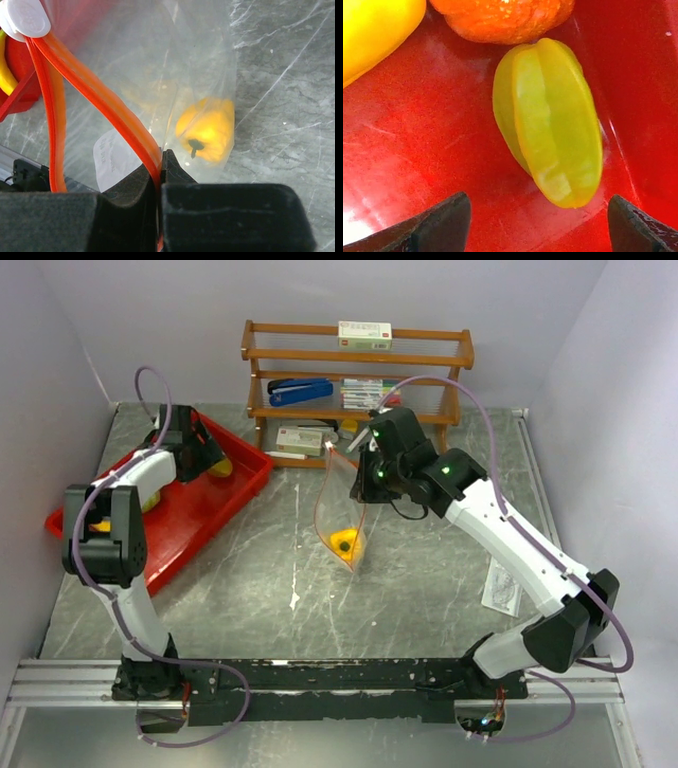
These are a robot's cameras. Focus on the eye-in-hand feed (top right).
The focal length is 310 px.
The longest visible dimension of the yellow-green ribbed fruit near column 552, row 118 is 9.2 cm.
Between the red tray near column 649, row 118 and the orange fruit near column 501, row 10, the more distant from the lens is the red tray.
